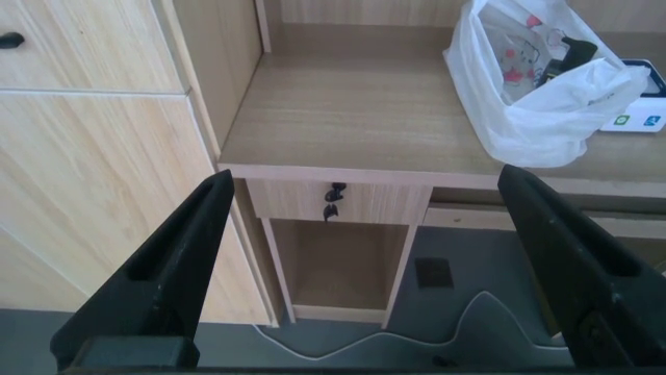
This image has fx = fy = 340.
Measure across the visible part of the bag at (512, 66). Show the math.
Actual size ≈ 24.3 cm
Edges: (458, 22), (592, 131)
Apparent size = √((592 − 458)² + (131 − 22)²) = 173 px
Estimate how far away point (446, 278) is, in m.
0.996
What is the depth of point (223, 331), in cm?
88.9
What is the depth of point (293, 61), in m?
0.598
